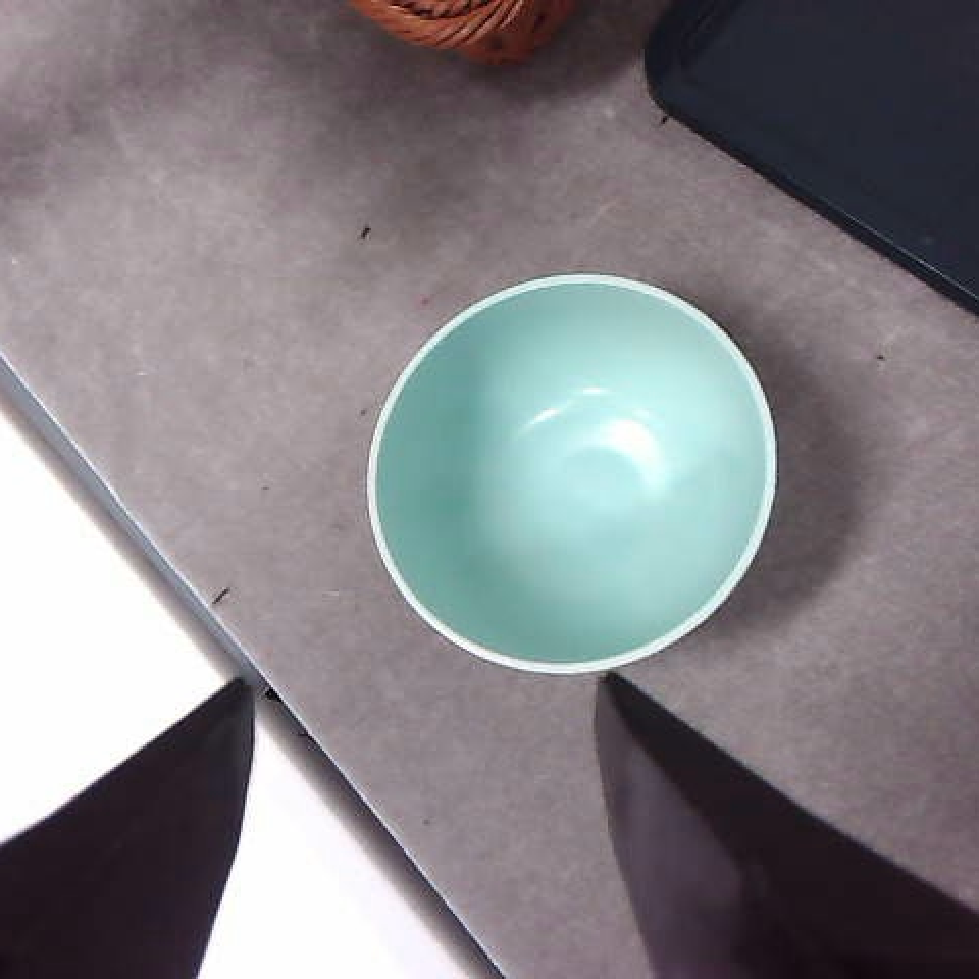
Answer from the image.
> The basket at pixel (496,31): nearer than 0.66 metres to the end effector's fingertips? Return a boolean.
True
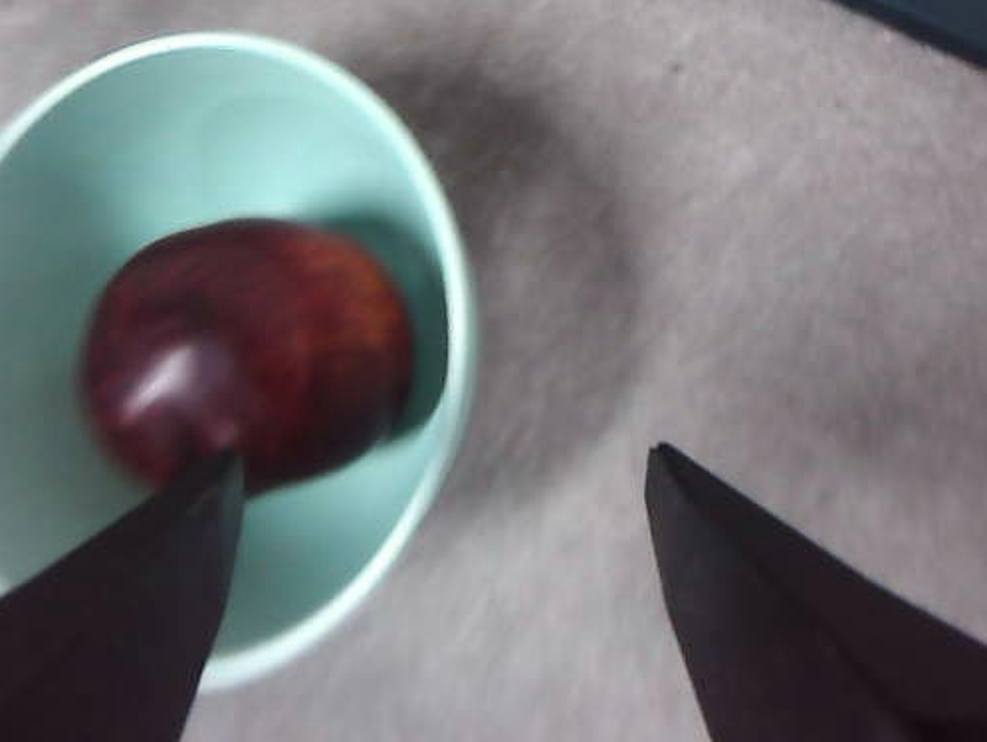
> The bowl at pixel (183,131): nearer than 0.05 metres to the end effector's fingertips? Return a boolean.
False
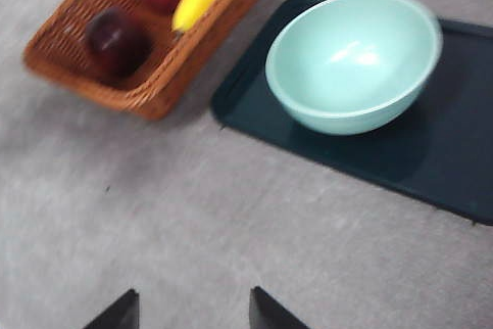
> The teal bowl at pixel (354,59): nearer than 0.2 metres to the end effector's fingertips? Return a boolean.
False
